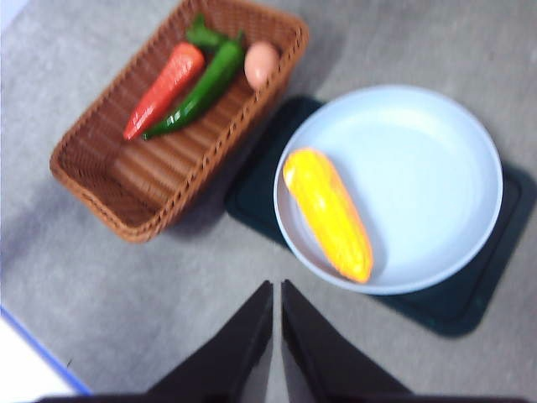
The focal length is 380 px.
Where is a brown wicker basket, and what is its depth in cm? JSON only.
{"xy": [110, 172], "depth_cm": 47.7}
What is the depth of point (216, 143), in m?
0.367
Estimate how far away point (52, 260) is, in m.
0.458
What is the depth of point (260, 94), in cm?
38.4
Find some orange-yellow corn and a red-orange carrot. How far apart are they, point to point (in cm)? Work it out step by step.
Orange-yellow corn: pixel (327, 212), depth ≈ 33.7 cm
Red-orange carrot: pixel (164, 88), depth ≈ 45.4 cm
Difference across the image ≈ 23.1 cm
Depth difference = 45.4 − 33.7 = 11.7 cm
Straight-line distance = √(difference across the image² + depth difference²) = √(23.1² + 11.7²) = 25.9 cm
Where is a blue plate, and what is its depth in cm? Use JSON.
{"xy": [419, 160], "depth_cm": 36.6}
